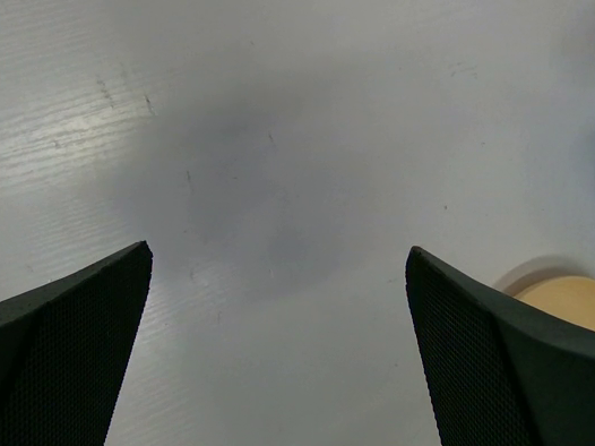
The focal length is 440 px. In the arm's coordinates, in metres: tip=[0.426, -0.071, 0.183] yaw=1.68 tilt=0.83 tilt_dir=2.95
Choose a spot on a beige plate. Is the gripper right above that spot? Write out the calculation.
Beige plate: at (578, 299)
Going straight down, the gripper lands at: (214, 201)
Offset right in the picture ~ 0.344 m
Offset up in the picture ~ -0.103 m
Picture right, in the arm's axes = (cos(yaw), sin(yaw)) = (cos(1.68), sin(1.68)) = (-0.109, 0.994)
Picture up, in the arm's axes = (-sin(yaw), cos(yaw)) = (-0.994, -0.109)
Move = offset right * picture right + offset up * picture up = 0.344 * (-0.109, 0.994) + (-0.103) * (-0.994, -0.109) = (0.065, 0.353) m
Target = tip + move = (0.426, -0.071) + (0.065, 0.353) = (0.491, 0.282) m
Distance to move = sqrt(0.065**2 + 0.353**2) = 0.359 m
Lined up (within 0.02 m)? 0.359 >= 0.02, so no
